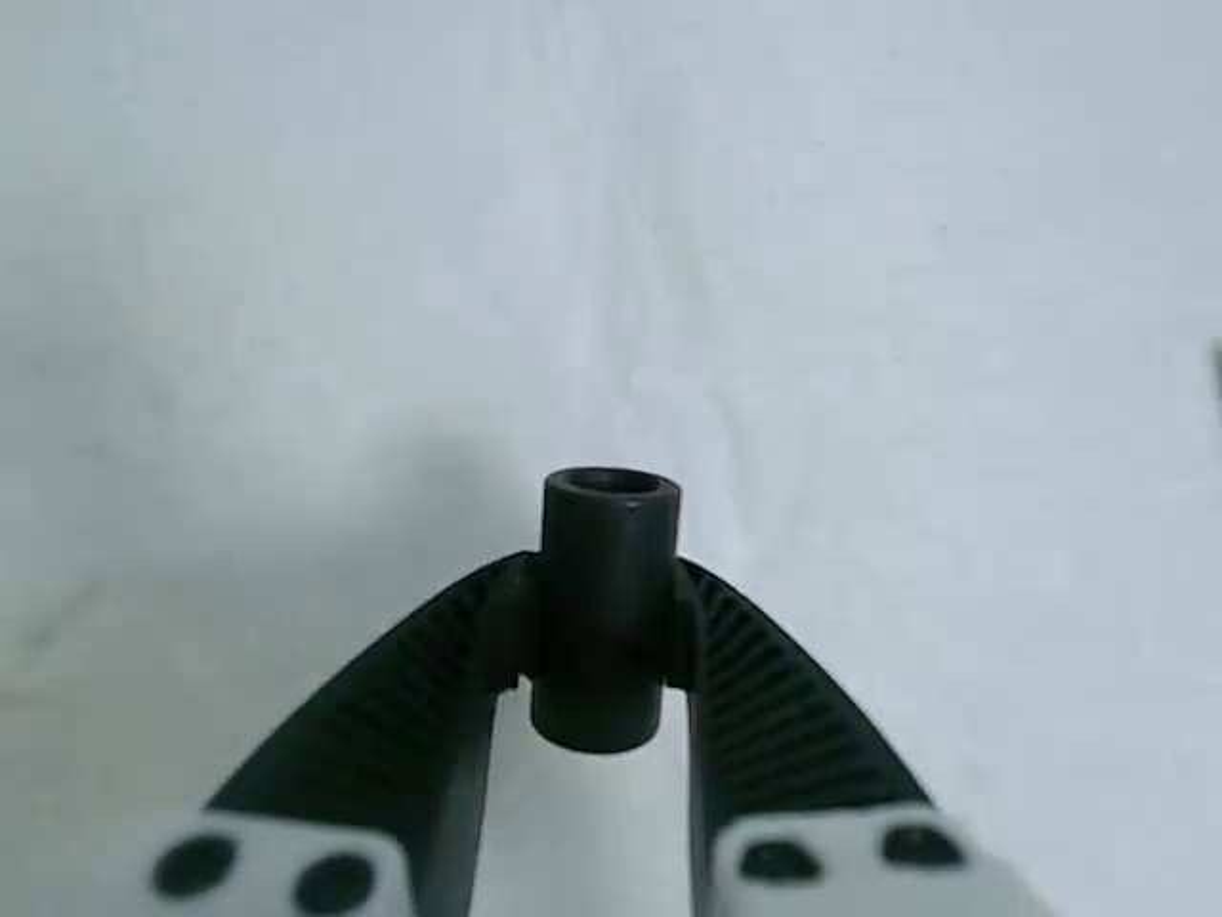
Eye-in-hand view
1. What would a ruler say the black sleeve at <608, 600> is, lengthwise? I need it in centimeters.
4.4
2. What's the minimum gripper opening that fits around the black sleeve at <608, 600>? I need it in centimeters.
2.0
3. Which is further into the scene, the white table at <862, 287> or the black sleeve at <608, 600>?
white table
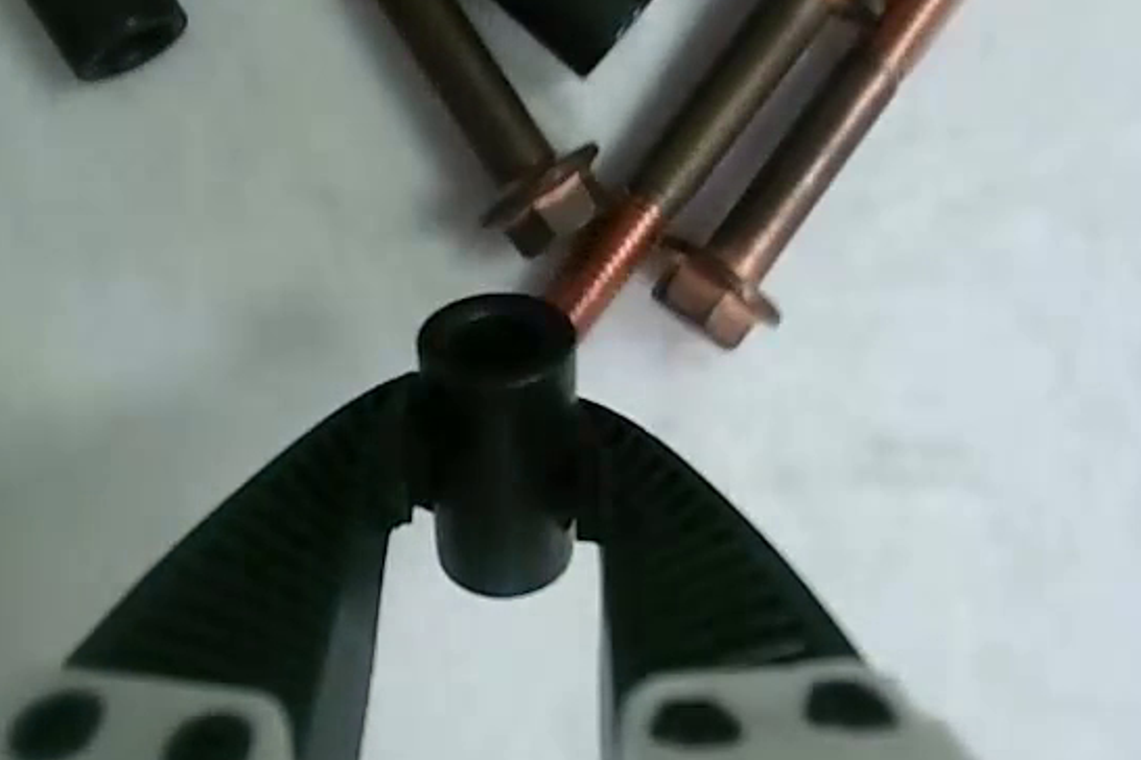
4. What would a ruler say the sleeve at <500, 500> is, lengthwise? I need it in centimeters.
4.2
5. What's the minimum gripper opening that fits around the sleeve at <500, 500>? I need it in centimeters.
1.8
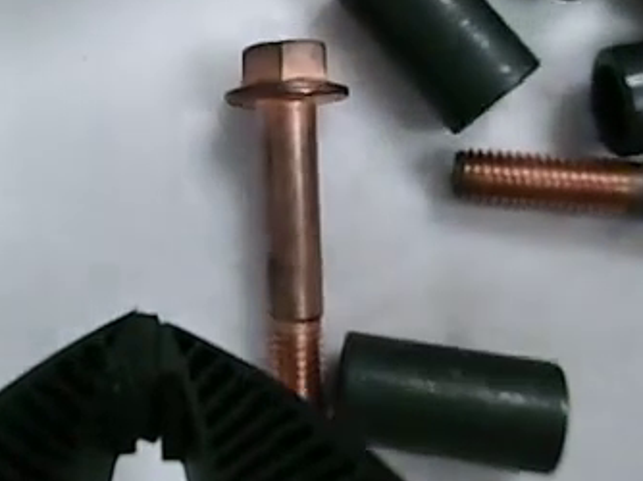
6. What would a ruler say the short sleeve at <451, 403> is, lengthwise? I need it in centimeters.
3.7
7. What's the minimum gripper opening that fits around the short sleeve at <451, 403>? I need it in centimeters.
1.8
